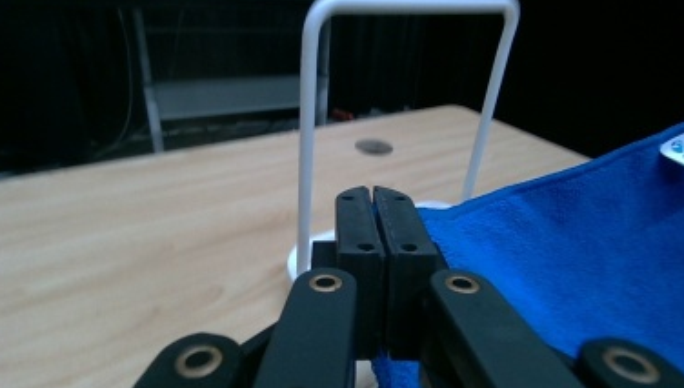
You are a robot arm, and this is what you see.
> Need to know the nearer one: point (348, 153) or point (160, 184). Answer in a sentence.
Point (160, 184) is in front.
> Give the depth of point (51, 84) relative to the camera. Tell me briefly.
Close to 1256 millimeters.
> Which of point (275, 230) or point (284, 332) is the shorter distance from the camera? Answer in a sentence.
Point (284, 332) is nearer the lens.
